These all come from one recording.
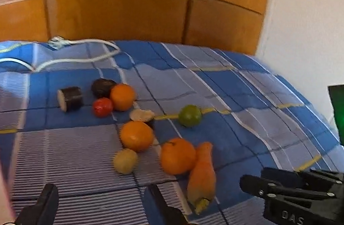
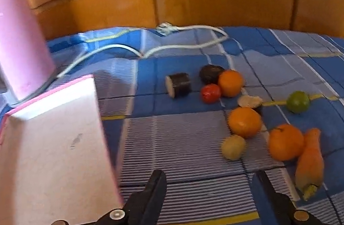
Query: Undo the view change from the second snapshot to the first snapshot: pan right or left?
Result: Left.
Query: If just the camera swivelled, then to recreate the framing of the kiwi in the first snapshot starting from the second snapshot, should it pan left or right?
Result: Right.
